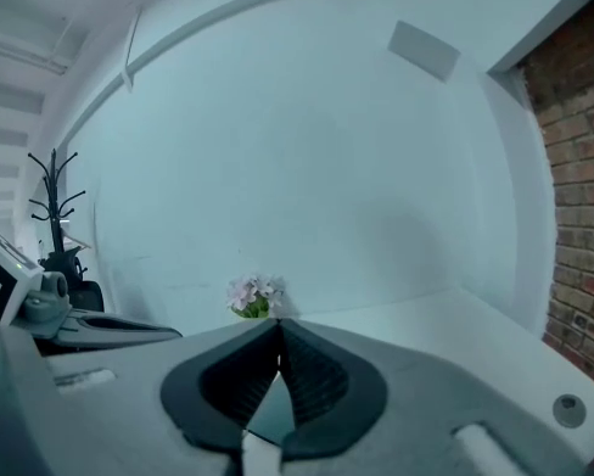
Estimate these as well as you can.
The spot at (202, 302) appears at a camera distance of 70.0 cm.
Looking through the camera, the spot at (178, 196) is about 66.3 cm away.
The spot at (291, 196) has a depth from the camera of 59.6 cm.
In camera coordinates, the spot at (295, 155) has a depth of 57.8 cm.
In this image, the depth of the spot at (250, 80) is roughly 56.3 cm.
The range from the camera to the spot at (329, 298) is 61.4 cm.
